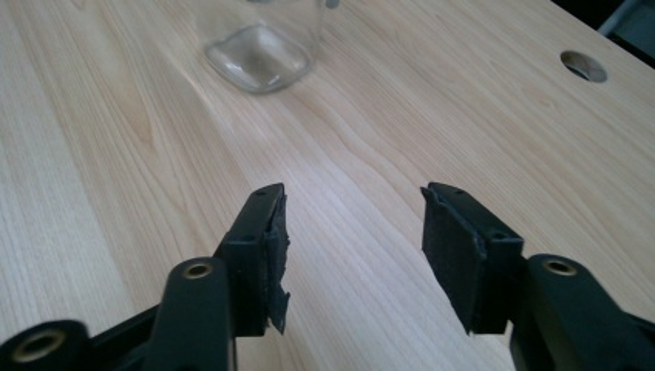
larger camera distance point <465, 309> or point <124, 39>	point <124, 39>
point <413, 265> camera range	18.7 centimetres
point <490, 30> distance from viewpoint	34.6 centimetres
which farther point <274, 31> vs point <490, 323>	point <274, 31>
